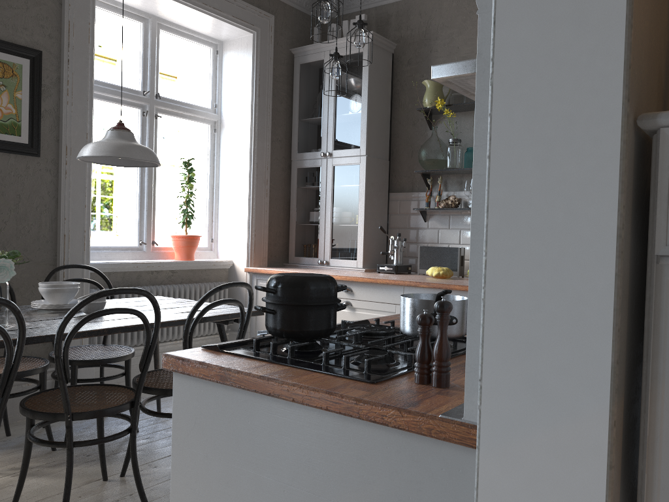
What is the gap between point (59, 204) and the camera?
3494mm

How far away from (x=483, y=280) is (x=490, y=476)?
27 cm

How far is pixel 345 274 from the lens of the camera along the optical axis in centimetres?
428

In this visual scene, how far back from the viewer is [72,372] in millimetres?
3007

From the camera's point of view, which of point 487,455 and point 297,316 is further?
point 297,316

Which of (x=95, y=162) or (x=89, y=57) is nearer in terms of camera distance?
(x=95, y=162)

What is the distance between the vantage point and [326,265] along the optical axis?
4.85 meters

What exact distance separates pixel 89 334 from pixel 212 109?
3.05m

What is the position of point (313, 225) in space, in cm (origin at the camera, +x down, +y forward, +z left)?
(-22, 494, 39)

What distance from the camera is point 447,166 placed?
442 centimetres

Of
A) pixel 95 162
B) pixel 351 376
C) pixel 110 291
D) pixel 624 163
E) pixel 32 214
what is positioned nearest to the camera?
pixel 624 163

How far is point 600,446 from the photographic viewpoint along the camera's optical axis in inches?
28.1

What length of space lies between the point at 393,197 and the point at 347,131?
672mm

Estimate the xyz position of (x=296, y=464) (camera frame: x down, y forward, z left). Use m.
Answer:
(0.39, 1.07, 0.12)

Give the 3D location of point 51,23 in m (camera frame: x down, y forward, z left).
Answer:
(-1.35, 3.43, 1.82)

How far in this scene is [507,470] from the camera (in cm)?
78

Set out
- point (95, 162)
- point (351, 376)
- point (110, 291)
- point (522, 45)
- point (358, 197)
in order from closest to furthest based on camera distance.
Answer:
point (522, 45) → point (351, 376) → point (110, 291) → point (95, 162) → point (358, 197)

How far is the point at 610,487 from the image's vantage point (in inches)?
27.8

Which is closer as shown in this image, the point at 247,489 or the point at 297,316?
the point at 247,489

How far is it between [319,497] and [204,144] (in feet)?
29.1

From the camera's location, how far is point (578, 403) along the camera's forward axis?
73cm

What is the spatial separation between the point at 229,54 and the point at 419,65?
1600 millimetres

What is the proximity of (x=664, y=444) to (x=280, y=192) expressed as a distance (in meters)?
4.55
